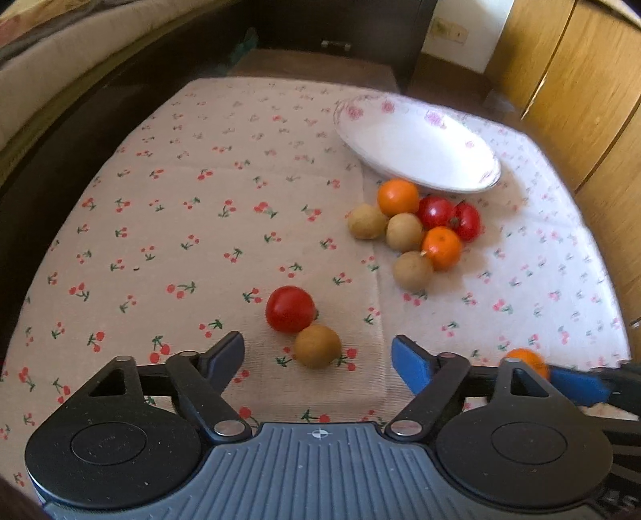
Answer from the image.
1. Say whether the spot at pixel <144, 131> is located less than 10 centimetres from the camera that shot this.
No
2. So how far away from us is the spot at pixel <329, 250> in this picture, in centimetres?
21.7 centimetres
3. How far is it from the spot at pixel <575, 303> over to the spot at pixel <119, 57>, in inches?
23.7 inches
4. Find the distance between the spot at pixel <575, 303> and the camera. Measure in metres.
0.221 metres
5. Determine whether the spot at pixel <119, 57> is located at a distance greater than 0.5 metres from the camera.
No
